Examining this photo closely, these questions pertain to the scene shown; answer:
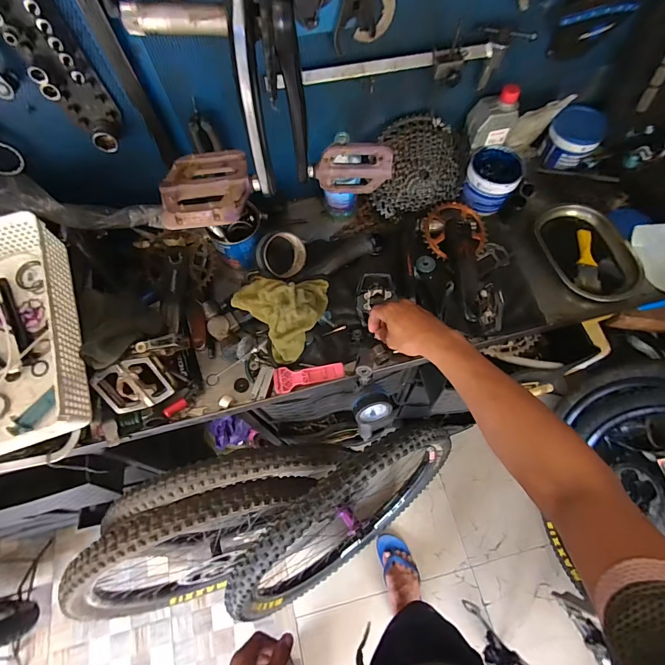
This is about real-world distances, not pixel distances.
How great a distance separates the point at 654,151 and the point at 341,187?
2.326 feet

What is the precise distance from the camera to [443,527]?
4.102 ft

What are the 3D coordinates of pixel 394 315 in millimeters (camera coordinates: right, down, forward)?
(91, -24, 550)

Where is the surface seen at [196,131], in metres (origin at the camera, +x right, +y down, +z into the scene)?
(-0.215, -0.318, 0.591)

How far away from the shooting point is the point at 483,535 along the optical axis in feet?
4.00

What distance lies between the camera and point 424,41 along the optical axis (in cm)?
57.9

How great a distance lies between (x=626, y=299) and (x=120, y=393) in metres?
0.88

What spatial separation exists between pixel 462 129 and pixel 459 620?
4.401 feet

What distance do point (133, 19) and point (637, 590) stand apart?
1.841 feet

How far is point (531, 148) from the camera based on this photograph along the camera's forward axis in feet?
2.66

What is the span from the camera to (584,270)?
0.69 m

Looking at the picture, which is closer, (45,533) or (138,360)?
(138,360)

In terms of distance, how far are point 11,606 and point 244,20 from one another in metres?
1.50

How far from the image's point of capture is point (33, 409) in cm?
52.1

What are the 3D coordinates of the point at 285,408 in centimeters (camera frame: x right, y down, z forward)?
(-9.5, 15.4, 75.5)

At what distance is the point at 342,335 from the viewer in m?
0.66

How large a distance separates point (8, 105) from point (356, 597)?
1.41 m

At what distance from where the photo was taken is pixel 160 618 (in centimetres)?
117.7

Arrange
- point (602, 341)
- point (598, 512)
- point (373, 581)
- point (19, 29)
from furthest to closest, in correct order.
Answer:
point (373, 581) > point (602, 341) > point (19, 29) > point (598, 512)

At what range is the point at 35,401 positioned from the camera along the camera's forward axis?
1.748 ft

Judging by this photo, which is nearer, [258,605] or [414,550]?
[258,605]

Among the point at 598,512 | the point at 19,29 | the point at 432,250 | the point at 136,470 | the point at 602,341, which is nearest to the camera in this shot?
the point at 598,512

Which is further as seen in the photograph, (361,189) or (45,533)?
(45,533)
